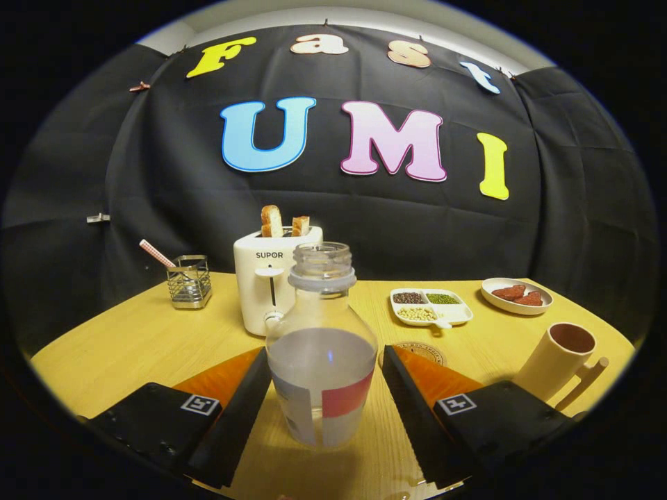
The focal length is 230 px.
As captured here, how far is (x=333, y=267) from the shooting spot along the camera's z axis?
101 mm

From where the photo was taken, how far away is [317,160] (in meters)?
0.616

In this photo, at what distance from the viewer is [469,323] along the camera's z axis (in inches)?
13.02

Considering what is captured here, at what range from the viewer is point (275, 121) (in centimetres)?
58.5

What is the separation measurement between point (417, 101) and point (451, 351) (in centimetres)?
85.0

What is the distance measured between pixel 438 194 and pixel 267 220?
1.810 ft

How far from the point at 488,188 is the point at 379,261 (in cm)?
51.9

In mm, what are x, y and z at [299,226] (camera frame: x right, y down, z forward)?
(-50, -41, 337)

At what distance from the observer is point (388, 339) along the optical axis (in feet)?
0.966

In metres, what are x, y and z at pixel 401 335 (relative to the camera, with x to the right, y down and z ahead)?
(0.101, 0.146, 0.307)

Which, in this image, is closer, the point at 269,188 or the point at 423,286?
the point at 423,286

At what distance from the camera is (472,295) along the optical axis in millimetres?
469

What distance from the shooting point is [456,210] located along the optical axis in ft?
2.186

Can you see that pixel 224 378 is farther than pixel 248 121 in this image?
No

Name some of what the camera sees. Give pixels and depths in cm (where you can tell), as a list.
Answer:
- bottle (322, 347): 9.8 cm
- coaster (423, 353)
- wooden worktop (146, 340)
- cup (558, 360)

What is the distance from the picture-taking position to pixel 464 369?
8.24 inches

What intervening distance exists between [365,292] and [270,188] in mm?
420

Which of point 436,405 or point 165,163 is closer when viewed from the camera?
point 436,405
